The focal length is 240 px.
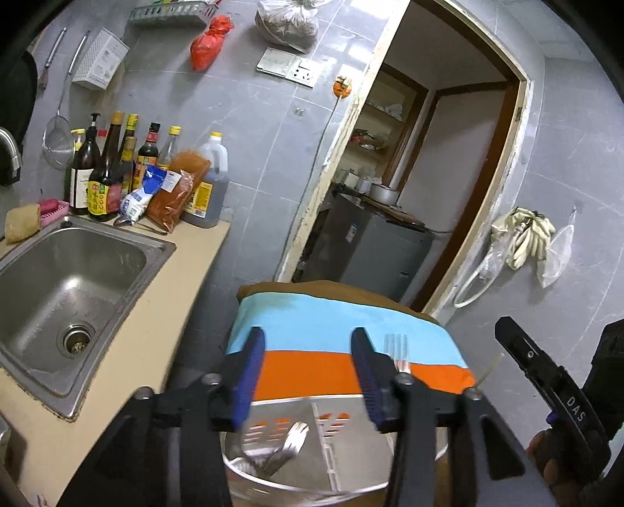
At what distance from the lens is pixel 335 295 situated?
1.709ft

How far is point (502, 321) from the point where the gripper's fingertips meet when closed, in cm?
15.4

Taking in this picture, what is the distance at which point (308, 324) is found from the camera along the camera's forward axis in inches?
15.73

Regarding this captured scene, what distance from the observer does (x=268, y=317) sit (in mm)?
387

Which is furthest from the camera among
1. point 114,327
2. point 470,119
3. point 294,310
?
point 470,119

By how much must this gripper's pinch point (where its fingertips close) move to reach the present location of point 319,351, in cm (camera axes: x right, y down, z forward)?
(1.7, 8.6, 22.1)

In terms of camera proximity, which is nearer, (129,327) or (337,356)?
(129,327)

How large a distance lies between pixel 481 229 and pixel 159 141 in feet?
4.071

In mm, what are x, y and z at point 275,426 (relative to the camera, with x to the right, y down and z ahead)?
(-26, 122, 160)

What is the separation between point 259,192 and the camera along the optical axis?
0.669m

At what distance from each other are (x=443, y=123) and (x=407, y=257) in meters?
1.134

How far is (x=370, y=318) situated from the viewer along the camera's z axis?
18.99 inches

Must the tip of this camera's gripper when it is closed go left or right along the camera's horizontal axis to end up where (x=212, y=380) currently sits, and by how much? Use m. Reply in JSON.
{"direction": "left", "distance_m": 0.035}

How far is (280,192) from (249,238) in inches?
6.89

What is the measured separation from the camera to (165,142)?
0.531 meters

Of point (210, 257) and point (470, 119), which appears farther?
point (470, 119)

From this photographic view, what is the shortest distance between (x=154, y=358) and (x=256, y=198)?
1.790 ft

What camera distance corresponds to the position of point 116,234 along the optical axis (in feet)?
1.341

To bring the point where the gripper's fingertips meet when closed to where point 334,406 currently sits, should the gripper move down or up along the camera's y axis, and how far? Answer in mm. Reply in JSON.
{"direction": "down", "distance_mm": 72}

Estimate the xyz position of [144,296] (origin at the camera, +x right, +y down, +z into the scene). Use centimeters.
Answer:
(-25.7, 3.8, 31.4)

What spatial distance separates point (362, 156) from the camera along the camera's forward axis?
1917 millimetres

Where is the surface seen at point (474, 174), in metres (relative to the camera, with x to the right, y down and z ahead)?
(0.953, -0.562, 1.057)

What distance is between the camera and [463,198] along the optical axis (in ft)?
3.711

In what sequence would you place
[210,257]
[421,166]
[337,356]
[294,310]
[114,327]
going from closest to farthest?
[114,327] < [337,356] < [294,310] < [210,257] < [421,166]

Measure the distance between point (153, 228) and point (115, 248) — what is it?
0.366ft

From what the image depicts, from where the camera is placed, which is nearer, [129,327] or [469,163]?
[129,327]

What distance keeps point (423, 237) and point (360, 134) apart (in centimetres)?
112.0
